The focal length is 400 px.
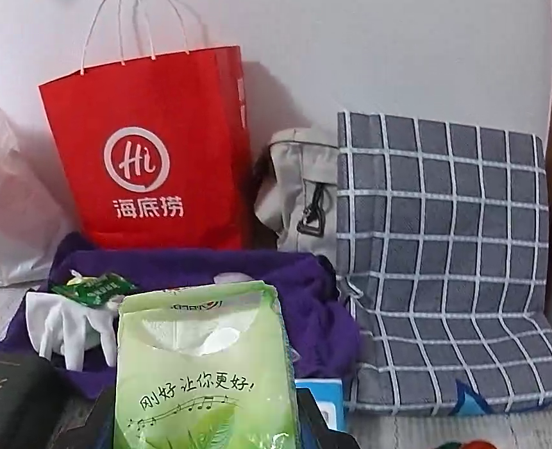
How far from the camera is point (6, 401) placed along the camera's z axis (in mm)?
249

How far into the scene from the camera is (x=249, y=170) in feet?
1.700

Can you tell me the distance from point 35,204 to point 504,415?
61.5 centimetres

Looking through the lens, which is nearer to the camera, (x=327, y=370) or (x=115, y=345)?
(x=327, y=370)

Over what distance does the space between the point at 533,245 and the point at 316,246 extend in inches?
10.61

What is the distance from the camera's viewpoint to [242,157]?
1.617 feet

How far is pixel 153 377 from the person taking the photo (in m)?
0.097

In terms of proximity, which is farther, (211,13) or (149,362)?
(211,13)

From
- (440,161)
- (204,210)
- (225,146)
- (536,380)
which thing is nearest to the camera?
(536,380)

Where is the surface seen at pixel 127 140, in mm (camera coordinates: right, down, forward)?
(-171, -104, 439)

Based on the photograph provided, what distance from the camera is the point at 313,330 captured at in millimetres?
369

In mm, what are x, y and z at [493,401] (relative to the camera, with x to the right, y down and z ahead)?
(206, 146, 294)

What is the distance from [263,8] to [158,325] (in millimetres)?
487

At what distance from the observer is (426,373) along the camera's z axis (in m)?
0.325

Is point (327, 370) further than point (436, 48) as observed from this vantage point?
No

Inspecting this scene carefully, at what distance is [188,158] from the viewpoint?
447mm

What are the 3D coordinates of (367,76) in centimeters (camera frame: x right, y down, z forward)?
(13.1, -20.7, 51.4)

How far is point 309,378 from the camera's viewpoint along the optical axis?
29.9cm

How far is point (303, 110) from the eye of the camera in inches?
21.30

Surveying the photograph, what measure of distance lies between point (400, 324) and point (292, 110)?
1.040 feet

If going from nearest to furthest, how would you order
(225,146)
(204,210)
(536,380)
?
(536,380), (225,146), (204,210)

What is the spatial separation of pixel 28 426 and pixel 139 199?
0.304m

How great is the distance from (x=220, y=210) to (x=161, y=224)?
0.081 meters
